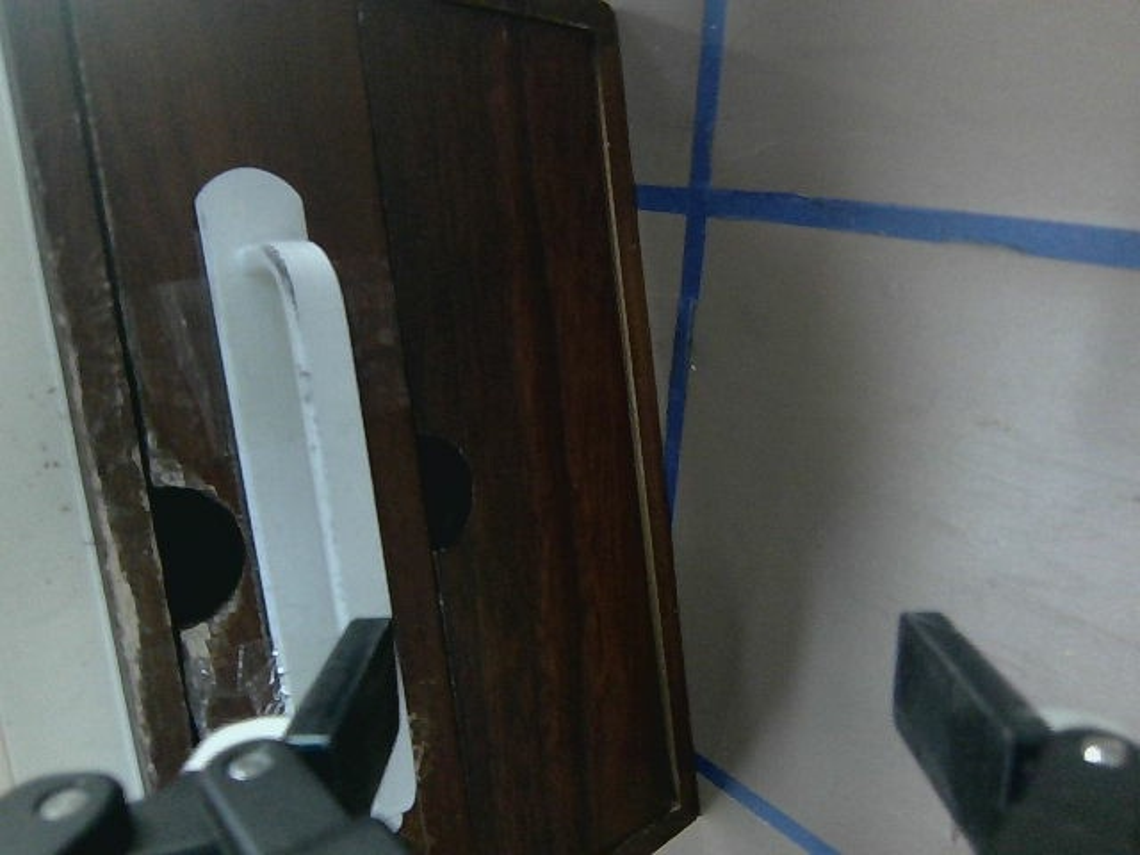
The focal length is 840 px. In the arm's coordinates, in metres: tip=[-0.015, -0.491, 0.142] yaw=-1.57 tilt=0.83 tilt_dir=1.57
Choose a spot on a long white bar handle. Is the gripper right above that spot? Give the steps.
Long white bar handle: pixel (275, 289)
Going straight down, the gripper lands at: (983, 480)
Gap right in the picture: about -0.121 m
Gap up in the picture: about 0.062 m
Picture right, in the arm's axes = (cos(yaw), sin(yaw)) = (cos(-1.57), sin(-1.57)) = (0.001, -1.000)
Picture up, in the arm's axes = (-sin(yaw), cos(yaw)) = (1.000, 0.001)
Move = gap right * picture right + gap up * picture up = -0.121 * (0.001, -1.000) + 0.062 * (1.000, 0.001) = (0.062, 0.121) m
New position = tip + move = (-0.015, -0.491) + (0.062, 0.121) = (0.047, -0.370) m
Length of the move = sqrt(0.062^2 + 0.121^2) = 0.136 m
Lined up (within 0.02 m)? 0.136 >= 0.02, so no
